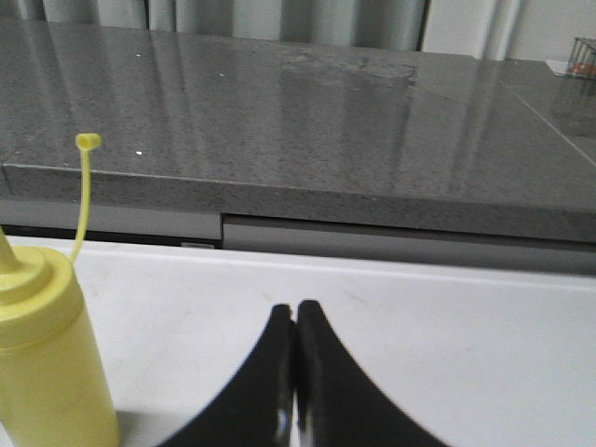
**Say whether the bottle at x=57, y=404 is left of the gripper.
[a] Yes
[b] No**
[a] Yes

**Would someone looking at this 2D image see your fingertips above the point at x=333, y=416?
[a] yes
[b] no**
[a] yes

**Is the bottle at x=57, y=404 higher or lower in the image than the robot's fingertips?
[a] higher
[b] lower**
[b] lower

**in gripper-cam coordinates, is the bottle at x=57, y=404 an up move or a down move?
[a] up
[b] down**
[b] down

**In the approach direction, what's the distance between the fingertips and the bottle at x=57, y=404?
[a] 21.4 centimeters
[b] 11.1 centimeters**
[b] 11.1 centimeters

